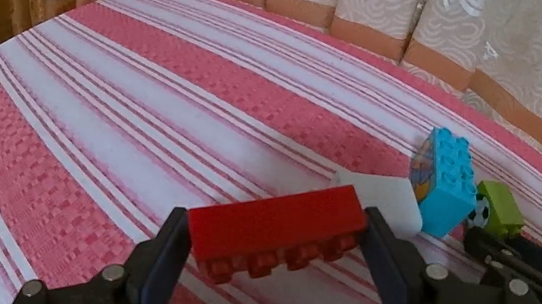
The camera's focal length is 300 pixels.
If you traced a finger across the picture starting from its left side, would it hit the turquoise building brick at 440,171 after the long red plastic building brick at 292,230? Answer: yes
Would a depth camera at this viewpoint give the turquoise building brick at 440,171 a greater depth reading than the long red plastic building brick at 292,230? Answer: yes
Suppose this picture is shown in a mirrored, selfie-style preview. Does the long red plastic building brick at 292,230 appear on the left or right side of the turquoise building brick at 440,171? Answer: right
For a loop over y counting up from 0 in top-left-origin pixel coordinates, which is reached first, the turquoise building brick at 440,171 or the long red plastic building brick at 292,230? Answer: the turquoise building brick
